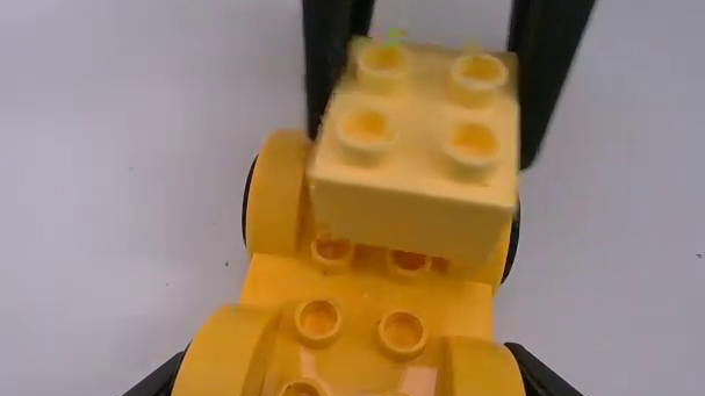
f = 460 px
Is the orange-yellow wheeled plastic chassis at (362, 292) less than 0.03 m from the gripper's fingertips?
yes
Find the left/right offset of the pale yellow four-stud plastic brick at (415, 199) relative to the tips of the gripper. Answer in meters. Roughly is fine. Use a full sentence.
The left-right offset of the pale yellow four-stud plastic brick at (415, 199) with respect to the end effector is 0.01 m to the right.
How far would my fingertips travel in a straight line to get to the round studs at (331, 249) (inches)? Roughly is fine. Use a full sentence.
The separation between the fingertips and the round studs at (331, 249) measures 1 in.
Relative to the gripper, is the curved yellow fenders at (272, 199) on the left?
yes
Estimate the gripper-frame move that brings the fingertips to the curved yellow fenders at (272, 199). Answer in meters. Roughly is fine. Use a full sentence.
In the end effector's own frame, reaching the curved yellow fenders at (272, 199) takes a move of 0.02 m to the left, 0.03 m up and 0.02 m forward.
